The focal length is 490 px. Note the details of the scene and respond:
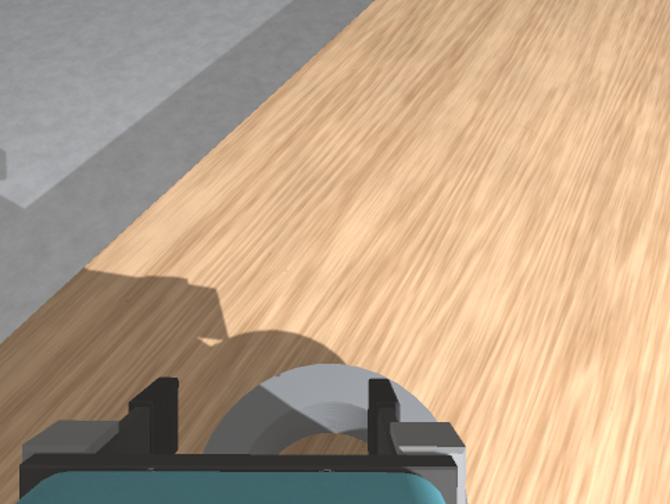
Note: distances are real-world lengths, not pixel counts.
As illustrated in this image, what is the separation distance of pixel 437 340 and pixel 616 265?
13.6 cm

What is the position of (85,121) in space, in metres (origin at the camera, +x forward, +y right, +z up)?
(1.858, -0.953, 0.498)

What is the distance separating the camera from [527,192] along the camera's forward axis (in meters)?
0.363

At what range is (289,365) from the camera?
283 millimetres

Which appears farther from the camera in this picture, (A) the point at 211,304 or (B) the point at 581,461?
(A) the point at 211,304

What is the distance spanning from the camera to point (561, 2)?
0.529 meters

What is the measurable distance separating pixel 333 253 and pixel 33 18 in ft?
8.792

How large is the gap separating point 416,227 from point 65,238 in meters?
1.483

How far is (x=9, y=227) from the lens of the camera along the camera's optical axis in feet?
5.088

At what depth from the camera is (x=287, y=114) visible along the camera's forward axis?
0.417 meters

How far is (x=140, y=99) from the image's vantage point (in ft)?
6.360

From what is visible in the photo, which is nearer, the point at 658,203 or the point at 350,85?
the point at 658,203

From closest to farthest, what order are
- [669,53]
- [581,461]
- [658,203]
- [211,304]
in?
[581,461] → [211,304] → [658,203] → [669,53]

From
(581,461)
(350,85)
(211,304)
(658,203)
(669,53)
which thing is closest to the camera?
(581,461)

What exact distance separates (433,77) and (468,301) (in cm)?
23.8

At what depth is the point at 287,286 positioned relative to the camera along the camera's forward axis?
1.032 ft

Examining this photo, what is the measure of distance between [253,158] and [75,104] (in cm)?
187.8

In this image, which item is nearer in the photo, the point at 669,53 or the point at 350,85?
the point at 350,85

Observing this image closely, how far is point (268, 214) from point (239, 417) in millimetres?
167

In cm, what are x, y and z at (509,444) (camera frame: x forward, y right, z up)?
(25.7, 9.1, -10.1)

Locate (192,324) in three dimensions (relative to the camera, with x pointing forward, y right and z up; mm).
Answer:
(299, -87, -44)

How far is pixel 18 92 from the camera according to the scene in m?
1.967

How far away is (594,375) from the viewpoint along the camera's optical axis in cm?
27.9
